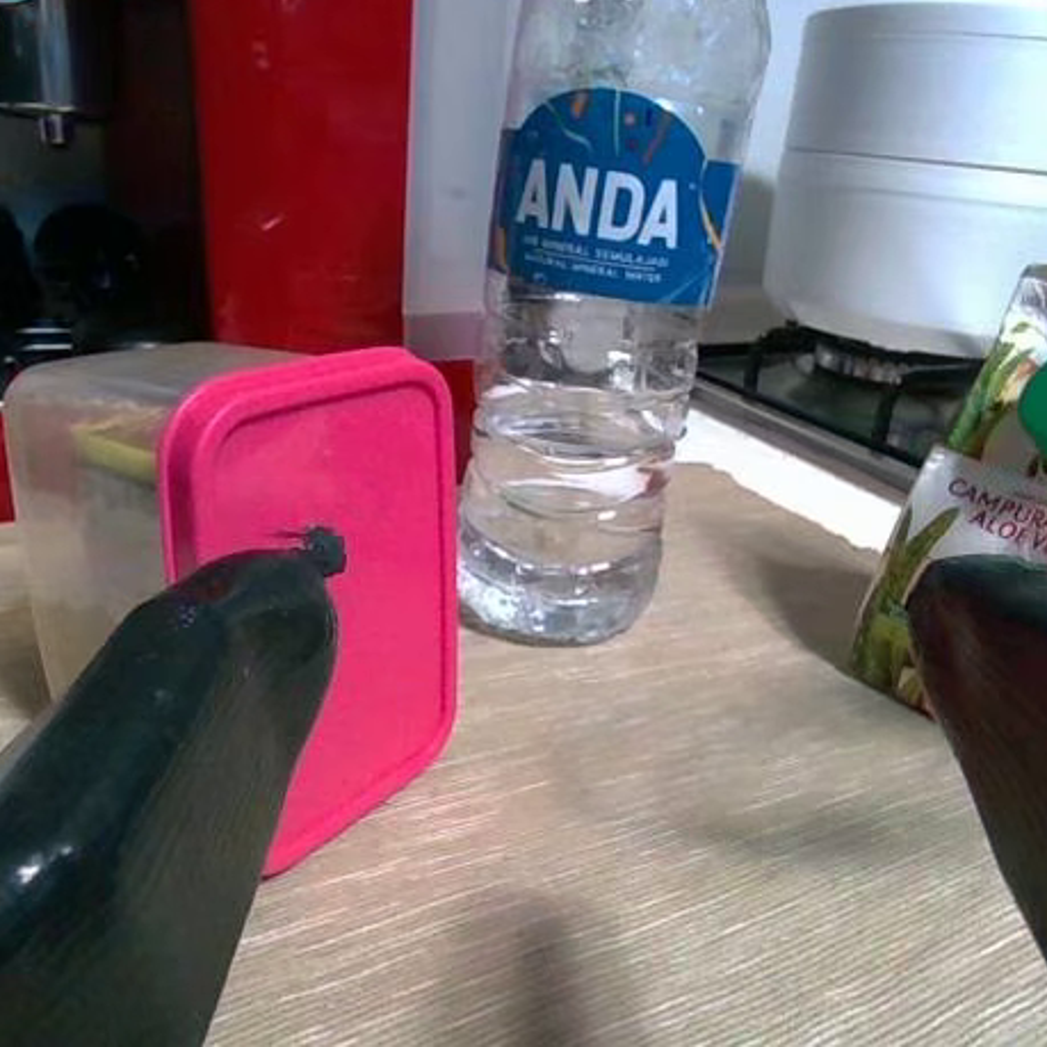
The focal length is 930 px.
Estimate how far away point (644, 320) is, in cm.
21.9
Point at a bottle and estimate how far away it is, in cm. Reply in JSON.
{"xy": [642, 49], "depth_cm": 19.8}
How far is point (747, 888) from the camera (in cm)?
18.2
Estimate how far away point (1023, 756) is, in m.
0.08
